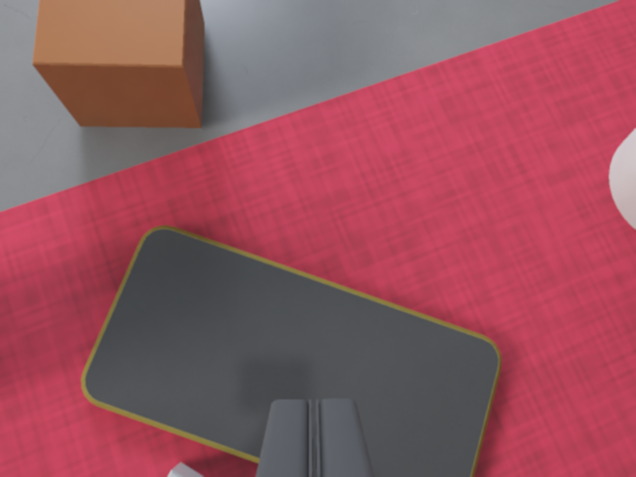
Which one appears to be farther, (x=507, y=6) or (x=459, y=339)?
(x=507, y=6)

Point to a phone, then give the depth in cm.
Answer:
[286, 338], 22.5 cm

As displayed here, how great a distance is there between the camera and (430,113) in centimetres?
26.1

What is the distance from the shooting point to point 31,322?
227 millimetres

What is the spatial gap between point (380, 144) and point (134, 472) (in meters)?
0.166

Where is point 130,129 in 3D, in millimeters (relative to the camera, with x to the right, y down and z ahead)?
(-81, -47, 250)

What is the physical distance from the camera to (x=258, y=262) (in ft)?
0.758

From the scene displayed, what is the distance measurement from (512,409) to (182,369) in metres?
0.131

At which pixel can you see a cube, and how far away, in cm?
[123, 61], 20.1 cm

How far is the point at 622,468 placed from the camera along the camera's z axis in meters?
0.230

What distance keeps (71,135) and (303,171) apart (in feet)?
0.329

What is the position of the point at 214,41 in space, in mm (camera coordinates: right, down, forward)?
(-47, -90, 263)

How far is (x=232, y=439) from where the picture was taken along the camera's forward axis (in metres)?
0.215

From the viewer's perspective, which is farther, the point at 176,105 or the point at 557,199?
the point at 557,199

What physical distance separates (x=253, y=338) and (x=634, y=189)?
167 mm

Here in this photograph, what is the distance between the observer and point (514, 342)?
0.239 m

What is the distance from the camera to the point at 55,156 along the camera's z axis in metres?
0.245

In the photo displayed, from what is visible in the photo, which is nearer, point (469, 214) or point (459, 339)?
point (459, 339)

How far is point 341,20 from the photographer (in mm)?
270
